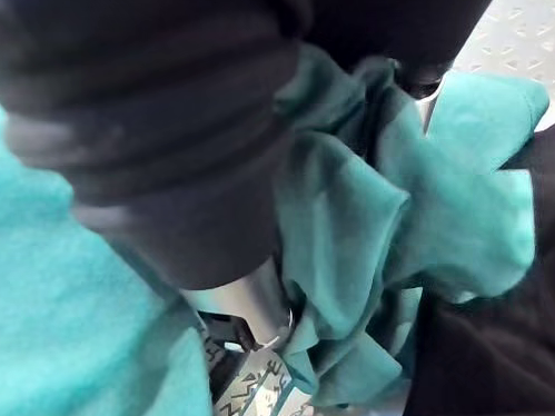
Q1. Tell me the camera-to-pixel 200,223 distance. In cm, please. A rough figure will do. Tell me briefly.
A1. 6 centimeters.

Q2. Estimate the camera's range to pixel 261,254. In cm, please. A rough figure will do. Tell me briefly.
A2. Depth: 7 centimeters.

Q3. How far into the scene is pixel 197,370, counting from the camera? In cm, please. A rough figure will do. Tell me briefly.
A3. Approximately 8 centimeters.

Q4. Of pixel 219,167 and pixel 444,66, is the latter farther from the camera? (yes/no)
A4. Yes.

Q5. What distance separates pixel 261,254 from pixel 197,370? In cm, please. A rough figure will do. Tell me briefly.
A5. Somewhere around 3 centimeters.

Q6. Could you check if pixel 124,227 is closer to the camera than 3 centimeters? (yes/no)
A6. No.

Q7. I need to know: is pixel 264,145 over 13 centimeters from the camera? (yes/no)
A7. No.

